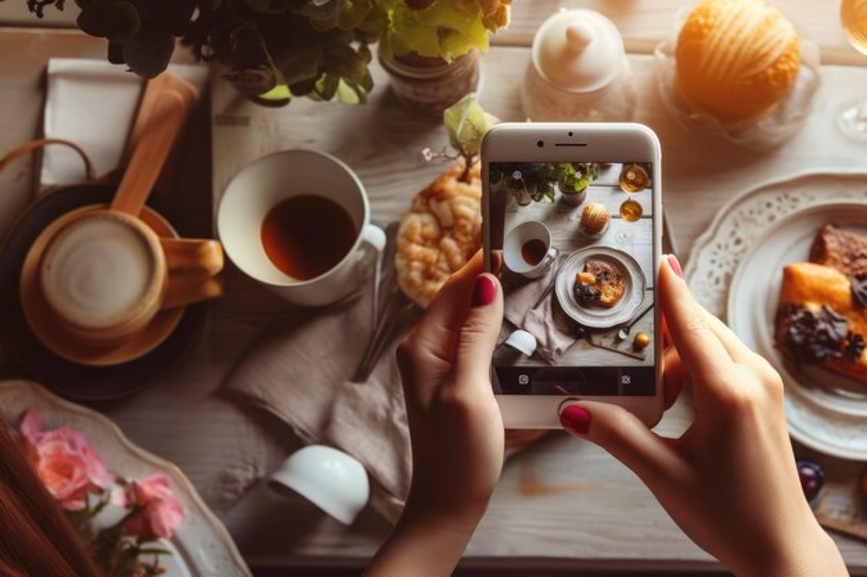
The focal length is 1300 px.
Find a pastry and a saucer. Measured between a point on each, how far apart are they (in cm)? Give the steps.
Pastry: at (438, 234), depth ≈ 77.9 cm
Saucer: at (56, 330), depth ≈ 79.5 cm
Gap across the image ≈ 24.1 cm
Depth gap = 79.5 - 77.9 = 1.6 cm
Total distance = √(gap across the image² + depth gap²) = √(24.1² + 1.6²) = 24.2 cm
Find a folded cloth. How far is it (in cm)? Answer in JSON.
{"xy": [338, 401], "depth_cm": 79.2}
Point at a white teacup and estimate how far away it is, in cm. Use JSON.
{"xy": [284, 187], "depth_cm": 78.6}
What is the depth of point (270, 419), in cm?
80.6
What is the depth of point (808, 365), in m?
0.78
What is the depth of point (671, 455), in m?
0.67
